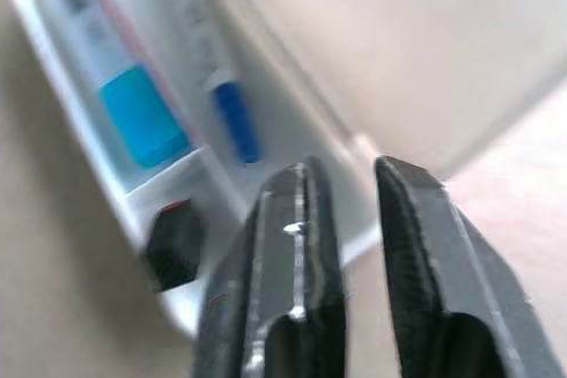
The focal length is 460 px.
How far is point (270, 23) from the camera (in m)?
0.187
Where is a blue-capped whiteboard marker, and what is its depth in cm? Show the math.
Pixel: (192, 10)
Edges: (190, 48), (220, 37)
Size in the image = √((220 - 190)² + (48 - 37)²) = 32 px
Actual size ≈ 1.4 cm
Depth = focal length × actual size / size in the image = 460 × 1.4 / 32 = 20.1 cm
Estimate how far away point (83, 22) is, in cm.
20.9
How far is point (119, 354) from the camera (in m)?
0.173
